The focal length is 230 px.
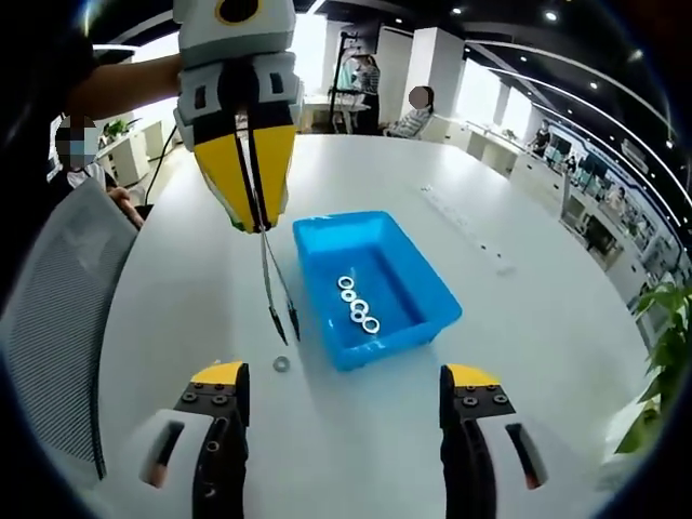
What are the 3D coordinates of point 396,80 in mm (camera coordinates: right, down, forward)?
(879, -3313, 3071)

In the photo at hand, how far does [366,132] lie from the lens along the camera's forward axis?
2178mm

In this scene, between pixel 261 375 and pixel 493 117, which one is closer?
pixel 261 375

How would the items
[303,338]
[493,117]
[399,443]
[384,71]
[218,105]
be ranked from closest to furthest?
1. [218,105]
2. [399,443]
3. [303,338]
4. [384,71]
5. [493,117]

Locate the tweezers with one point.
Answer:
(292, 315)

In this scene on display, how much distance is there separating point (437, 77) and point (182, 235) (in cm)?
448.8

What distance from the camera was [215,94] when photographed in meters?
0.084

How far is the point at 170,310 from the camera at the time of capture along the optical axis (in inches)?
7.91

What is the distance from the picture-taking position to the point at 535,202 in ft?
2.069

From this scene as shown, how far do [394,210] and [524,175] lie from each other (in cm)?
234.3

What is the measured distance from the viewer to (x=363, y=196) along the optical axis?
1.380ft

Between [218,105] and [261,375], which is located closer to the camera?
[218,105]

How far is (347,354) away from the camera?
0.150 m

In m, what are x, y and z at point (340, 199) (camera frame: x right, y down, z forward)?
(-0.014, -0.117, 0.401)

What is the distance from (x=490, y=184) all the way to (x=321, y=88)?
342.0 cm

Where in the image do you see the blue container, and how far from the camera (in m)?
(391, 344), 0.160 m

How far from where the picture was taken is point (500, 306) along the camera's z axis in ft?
0.854

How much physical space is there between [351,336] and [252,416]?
0.121m

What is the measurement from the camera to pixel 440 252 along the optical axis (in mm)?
325
